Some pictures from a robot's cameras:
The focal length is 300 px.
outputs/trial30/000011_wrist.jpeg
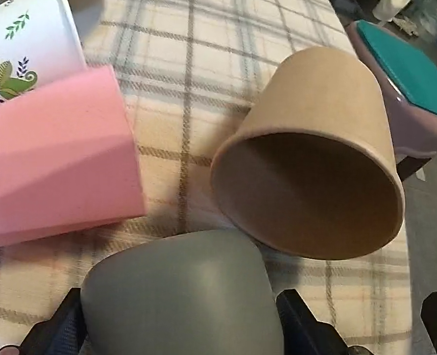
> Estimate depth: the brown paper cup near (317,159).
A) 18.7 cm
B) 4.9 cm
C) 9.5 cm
A
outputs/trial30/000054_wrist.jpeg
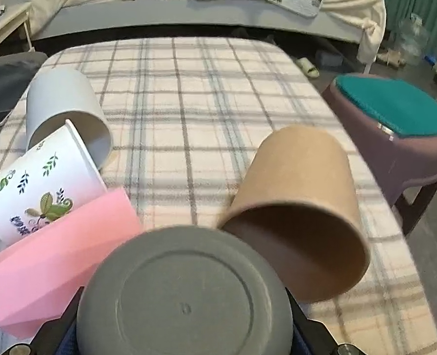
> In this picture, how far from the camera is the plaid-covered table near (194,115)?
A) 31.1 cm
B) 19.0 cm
A
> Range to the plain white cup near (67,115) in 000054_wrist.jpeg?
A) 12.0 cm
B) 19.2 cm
B
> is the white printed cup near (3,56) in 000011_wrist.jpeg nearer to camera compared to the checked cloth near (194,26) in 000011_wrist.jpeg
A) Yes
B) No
A
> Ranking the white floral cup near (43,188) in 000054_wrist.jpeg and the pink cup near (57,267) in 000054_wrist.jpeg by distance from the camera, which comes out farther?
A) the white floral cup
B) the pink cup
A
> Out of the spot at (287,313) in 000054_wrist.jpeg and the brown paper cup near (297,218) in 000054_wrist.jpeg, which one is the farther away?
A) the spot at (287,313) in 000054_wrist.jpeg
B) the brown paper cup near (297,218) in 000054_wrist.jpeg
B
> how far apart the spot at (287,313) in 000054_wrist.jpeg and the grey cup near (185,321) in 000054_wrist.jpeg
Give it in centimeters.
3.1 cm
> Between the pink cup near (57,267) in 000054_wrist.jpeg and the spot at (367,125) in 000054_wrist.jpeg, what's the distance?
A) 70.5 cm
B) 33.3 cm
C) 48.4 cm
C
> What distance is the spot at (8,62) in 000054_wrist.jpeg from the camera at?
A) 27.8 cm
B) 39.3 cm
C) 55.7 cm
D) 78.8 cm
C
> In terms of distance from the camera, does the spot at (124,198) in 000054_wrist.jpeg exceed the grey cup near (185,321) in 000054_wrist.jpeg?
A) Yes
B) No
A
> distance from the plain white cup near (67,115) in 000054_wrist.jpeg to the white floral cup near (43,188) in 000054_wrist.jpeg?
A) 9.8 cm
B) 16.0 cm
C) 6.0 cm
C
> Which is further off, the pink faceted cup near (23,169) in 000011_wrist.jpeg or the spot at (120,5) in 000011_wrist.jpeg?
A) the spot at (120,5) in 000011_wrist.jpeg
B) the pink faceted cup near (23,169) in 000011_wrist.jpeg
A
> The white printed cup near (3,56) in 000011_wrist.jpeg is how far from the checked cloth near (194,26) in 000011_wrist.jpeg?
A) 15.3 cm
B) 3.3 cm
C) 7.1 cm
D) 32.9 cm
A
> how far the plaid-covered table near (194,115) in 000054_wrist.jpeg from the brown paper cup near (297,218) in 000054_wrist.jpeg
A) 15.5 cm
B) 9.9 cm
A
